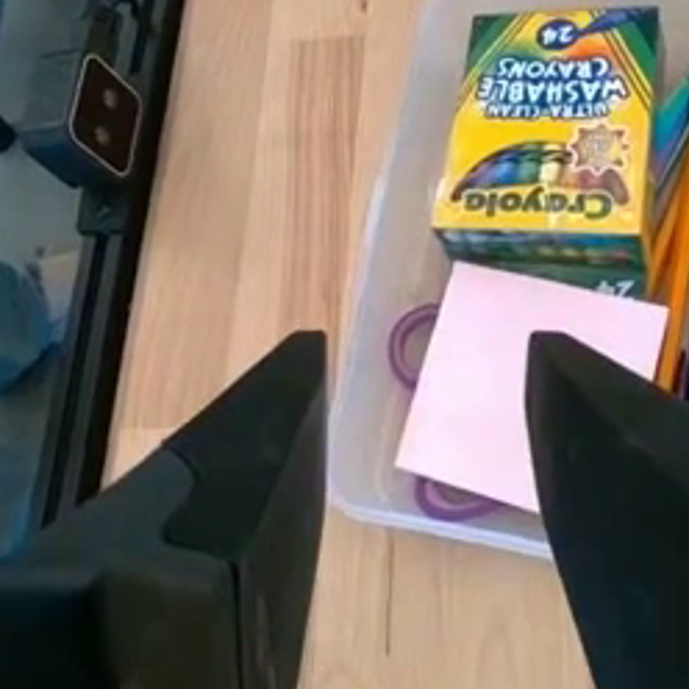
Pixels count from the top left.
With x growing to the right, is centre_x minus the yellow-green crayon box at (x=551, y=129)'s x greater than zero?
No.

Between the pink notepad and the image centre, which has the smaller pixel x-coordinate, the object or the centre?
The centre.

